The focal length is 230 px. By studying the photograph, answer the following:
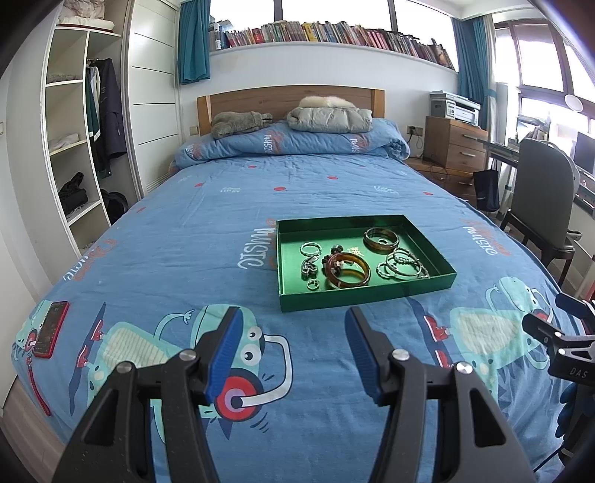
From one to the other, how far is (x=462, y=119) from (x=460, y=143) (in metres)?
0.259

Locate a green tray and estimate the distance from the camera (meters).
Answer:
[366, 295], 0.318 meters

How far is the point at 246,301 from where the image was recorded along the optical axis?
34.2cm

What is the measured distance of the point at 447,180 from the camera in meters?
1.519

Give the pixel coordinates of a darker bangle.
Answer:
[381, 240]

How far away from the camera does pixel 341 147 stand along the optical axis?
4.314ft

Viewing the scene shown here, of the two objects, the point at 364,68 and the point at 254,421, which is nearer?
the point at 254,421

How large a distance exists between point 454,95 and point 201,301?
87.21 inches

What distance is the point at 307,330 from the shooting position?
0.978ft

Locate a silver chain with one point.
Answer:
(308,267)

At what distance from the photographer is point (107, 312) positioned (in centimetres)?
31.4

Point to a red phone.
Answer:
(50,328)

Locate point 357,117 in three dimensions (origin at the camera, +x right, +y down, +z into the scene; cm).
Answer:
(40.5, -85.5, 125.3)

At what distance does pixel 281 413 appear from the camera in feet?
0.671

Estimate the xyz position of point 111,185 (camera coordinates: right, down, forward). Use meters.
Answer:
(-1.321, -0.470, 1.201)

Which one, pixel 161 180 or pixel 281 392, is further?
pixel 161 180

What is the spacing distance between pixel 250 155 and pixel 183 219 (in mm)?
918

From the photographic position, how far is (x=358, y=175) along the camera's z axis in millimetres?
942

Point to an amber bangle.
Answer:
[348, 270]

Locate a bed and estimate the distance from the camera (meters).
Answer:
(223,230), 0.532 meters

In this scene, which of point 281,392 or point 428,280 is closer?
point 281,392

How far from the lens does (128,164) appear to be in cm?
115.9

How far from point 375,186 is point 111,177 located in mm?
1675
